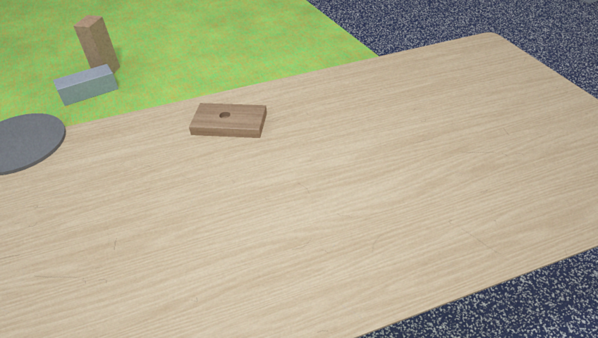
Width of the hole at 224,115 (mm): 12
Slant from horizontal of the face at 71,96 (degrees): 90
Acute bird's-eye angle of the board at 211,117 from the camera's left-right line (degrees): 6
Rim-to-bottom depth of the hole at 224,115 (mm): 6
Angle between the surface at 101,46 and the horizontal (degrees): 90
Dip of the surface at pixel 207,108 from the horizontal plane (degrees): 0
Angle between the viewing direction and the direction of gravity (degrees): 47
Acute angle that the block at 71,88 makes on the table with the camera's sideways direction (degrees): 32
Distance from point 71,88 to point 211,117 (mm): 175
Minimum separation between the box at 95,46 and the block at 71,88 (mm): 5
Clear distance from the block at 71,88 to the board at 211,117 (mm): 121
